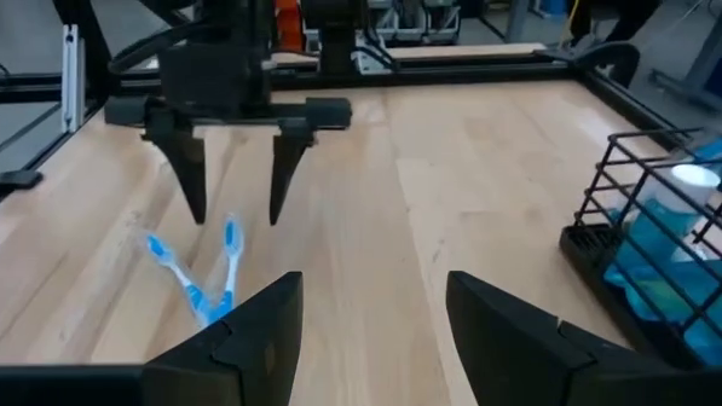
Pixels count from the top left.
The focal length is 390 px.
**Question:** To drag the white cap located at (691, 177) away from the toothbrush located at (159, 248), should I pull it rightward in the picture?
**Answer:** Yes

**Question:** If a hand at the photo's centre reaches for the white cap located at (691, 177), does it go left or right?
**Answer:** Right

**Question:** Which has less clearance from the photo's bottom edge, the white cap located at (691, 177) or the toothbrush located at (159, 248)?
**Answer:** The toothbrush

